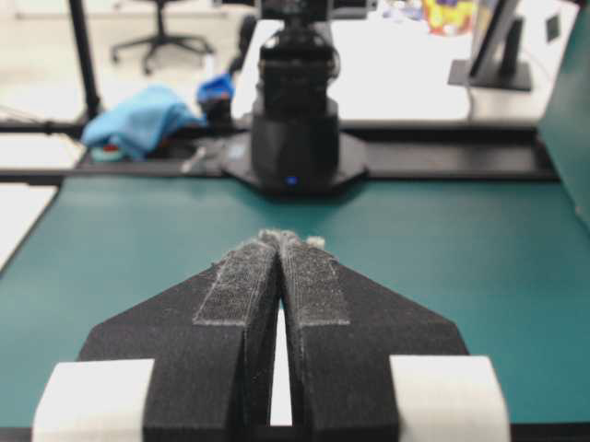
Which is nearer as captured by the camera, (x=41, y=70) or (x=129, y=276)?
(x=129, y=276)

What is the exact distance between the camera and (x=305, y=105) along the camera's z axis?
2.487ft

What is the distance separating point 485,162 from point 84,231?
22.44 inches

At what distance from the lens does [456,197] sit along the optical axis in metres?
0.794

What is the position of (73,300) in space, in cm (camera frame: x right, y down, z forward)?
(-21.5, 7.0, 59.1)

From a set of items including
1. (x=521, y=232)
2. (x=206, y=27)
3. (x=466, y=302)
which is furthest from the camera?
(x=206, y=27)

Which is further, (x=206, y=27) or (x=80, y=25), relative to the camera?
(x=206, y=27)

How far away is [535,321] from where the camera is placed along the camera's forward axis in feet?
1.908

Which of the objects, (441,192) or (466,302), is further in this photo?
(441,192)

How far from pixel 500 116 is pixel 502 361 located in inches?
25.70

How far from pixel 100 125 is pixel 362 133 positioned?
406 millimetres

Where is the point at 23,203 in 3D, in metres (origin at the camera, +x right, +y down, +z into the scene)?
(-0.340, -0.034, 0.760)

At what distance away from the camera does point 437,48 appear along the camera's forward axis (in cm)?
145.9

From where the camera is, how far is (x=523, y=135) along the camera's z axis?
968 mm

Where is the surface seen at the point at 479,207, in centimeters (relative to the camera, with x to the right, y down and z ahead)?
(24.3, -2.9, 77.1)

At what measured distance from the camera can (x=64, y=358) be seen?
52.1cm

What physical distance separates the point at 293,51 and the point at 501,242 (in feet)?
1.103

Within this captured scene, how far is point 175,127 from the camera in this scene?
92.9cm

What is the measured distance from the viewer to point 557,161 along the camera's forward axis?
0.853 metres

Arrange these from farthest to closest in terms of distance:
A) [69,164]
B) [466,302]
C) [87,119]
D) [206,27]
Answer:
[206,27] → [87,119] → [69,164] → [466,302]

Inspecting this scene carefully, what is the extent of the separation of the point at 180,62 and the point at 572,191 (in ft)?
10.192

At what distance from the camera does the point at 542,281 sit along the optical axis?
2.095 ft

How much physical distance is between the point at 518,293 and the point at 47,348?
0.462 m
